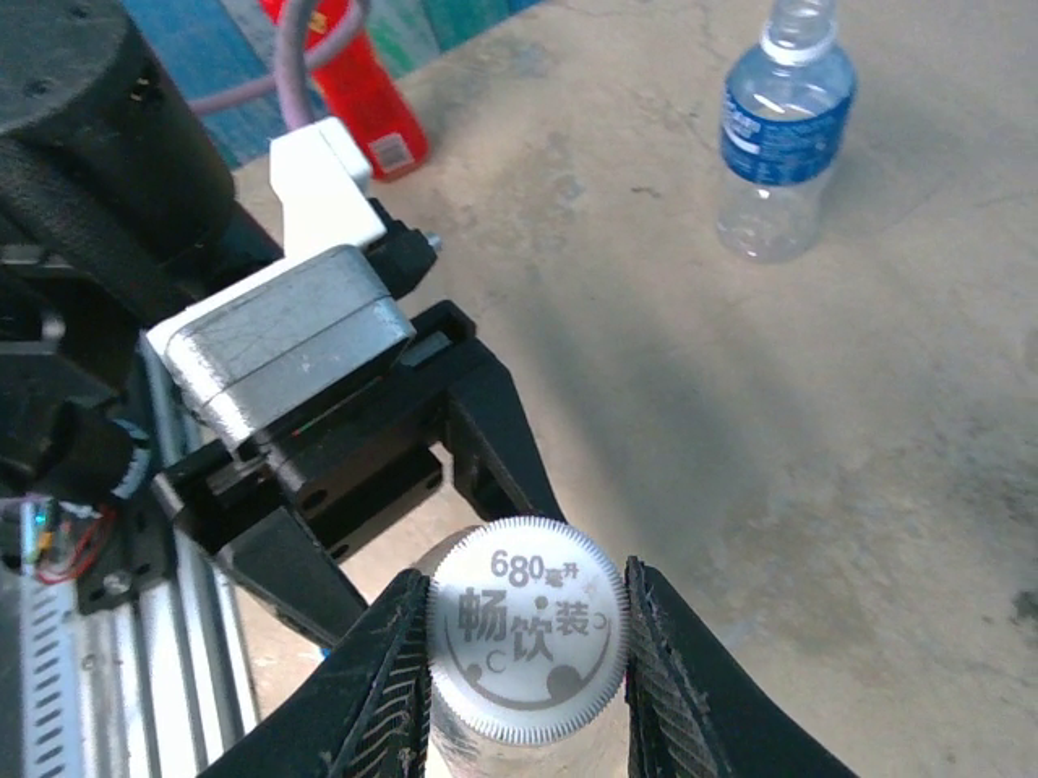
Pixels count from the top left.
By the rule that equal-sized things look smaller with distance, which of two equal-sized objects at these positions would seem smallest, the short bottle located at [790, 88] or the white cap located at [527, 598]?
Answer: the short bottle
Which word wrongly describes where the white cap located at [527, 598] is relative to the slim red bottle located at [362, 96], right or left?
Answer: left
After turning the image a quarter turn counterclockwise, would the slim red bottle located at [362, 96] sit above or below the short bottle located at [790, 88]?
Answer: below
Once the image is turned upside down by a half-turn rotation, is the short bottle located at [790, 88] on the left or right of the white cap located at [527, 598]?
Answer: left
